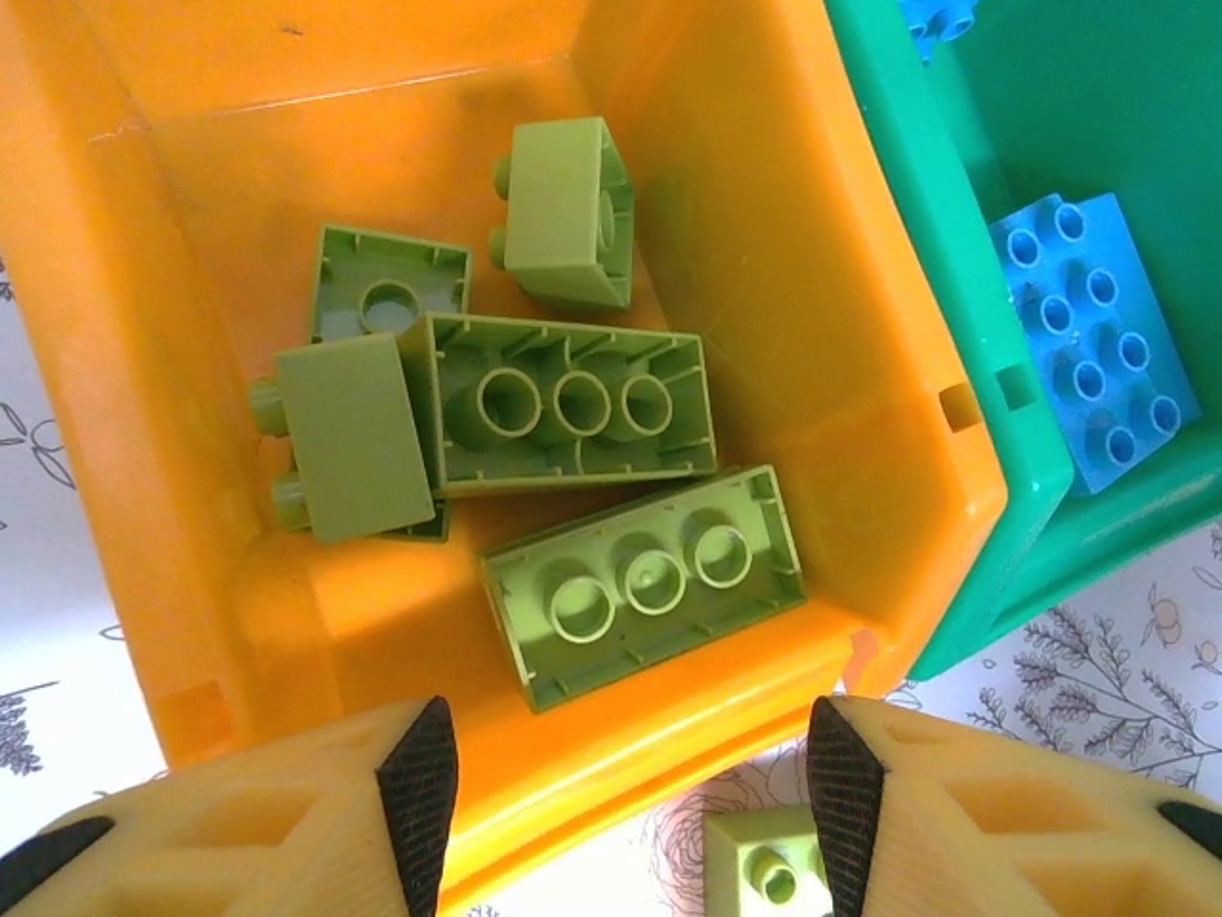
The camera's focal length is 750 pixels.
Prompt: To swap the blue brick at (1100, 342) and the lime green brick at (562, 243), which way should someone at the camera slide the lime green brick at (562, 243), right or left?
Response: right

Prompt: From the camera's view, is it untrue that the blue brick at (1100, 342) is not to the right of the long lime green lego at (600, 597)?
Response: yes

